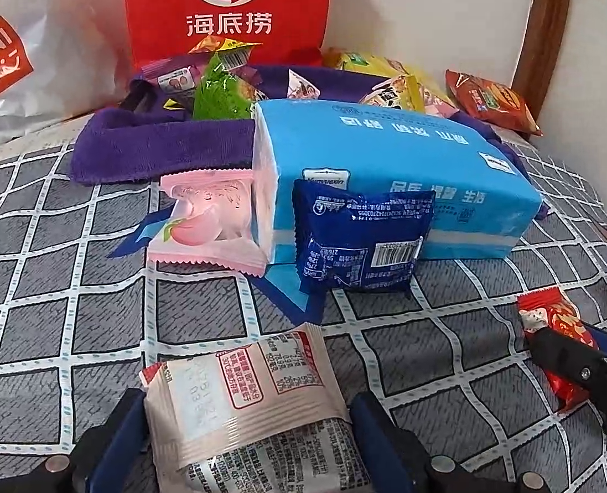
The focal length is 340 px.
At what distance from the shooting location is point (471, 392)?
0.408ft

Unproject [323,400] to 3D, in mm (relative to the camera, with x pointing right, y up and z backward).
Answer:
(7, -45, -94)

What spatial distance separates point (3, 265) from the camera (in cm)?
13.9

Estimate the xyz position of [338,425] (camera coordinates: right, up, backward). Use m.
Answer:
(0.012, -0.052, -0.090)

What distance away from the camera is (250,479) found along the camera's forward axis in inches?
3.05

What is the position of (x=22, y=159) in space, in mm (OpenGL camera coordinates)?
(-232, 89, -213)

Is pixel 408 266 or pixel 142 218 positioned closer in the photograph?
pixel 408 266

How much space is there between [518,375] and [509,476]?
0.176ft

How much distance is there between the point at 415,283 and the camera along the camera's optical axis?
17.0 cm

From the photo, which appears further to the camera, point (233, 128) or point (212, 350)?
point (233, 128)

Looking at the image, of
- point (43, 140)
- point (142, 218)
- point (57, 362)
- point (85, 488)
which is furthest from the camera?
point (43, 140)

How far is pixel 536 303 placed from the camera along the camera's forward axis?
0.149 meters

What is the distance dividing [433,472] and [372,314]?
0.089 m

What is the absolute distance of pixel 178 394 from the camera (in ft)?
0.312

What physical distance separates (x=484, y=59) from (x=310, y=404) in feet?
2.288

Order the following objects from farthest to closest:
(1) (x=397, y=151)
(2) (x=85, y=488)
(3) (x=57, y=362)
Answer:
1. (1) (x=397, y=151)
2. (3) (x=57, y=362)
3. (2) (x=85, y=488)

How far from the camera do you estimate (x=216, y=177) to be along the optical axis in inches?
7.54

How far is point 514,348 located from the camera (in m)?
0.147

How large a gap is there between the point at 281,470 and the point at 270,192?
105mm

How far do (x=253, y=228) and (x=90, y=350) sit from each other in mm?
98

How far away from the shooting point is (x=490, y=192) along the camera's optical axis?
0.153 metres

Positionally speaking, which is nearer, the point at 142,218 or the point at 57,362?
the point at 57,362

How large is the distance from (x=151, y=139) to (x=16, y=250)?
0.108m
